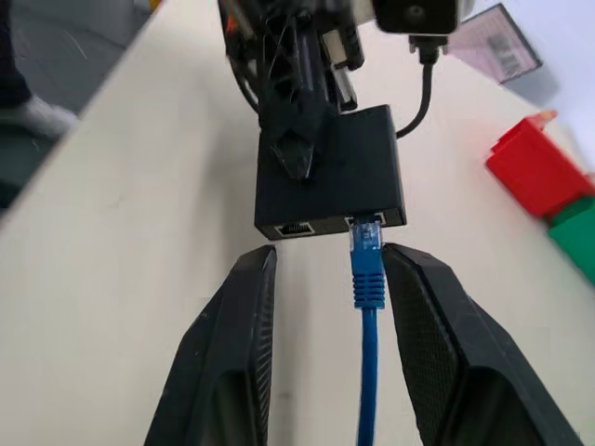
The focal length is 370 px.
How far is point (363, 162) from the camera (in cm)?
13.7
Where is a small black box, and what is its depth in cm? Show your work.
Position in the image: (354, 181)
Edges: (257, 182), (398, 164)
Size in pixels = sqrt((398 - 257)**2 + (182 - 164)**2) = 142 px
Physical size ~ 5.5 cm
Distance from the camera = focal length * physical size / size in pixels = 370 * 5.5 / 142 = 14.3 cm
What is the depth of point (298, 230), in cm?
14.4
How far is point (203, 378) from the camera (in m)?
0.06
